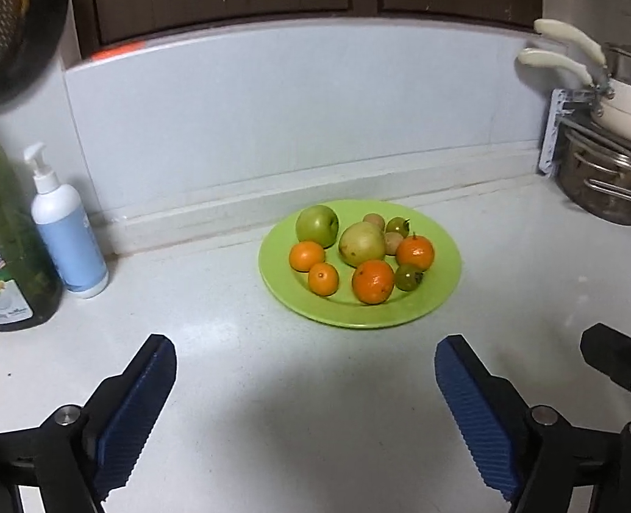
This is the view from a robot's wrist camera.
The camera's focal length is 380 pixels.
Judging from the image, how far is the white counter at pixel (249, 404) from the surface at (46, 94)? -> about 401 mm
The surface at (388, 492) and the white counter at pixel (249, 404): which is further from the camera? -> the white counter at pixel (249, 404)
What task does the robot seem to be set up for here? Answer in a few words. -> Picking up or sorting fruit
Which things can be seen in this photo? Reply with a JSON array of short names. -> ["plate", "green apple", "yellow-green pear-like fruit", "orange citrus fruits", "small green fruits", "small brownish round fruits", "pump bottle", "dark green bottle", "pots", "counter", "gripper fingers"]
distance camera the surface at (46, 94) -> about 320 mm
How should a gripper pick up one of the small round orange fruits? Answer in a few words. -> Gently, gripping opposite sides without squeezing
